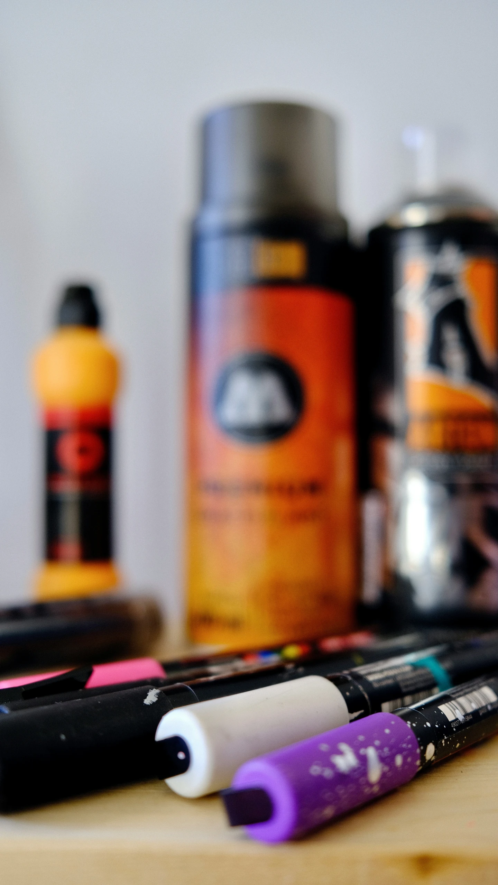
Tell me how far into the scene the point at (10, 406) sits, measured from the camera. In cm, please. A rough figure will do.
From the viewpoint of this photo, the point at (10, 406) is 46 centimetres away.
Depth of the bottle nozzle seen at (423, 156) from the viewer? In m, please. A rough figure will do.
The estimated depth of the bottle nozzle seen at (423, 156) from the camera is 0.41 metres.
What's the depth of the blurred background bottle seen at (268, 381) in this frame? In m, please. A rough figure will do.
In this image, the depth of the blurred background bottle seen at (268, 381) is roughly 0.36 metres.
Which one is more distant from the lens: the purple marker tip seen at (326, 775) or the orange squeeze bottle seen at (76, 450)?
Looking at the purple marker tip seen at (326, 775) and the orange squeeze bottle seen at (76, 450), the one further back is the orange squeeze bottle.
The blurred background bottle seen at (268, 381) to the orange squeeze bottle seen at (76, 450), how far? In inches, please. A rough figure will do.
Taking depth into account, the blurred background bottle seen at (268, 381) and the orange squeeze bottle seen at (76, 450) are 3 inches apart.
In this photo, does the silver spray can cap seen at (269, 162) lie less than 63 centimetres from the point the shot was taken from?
yes
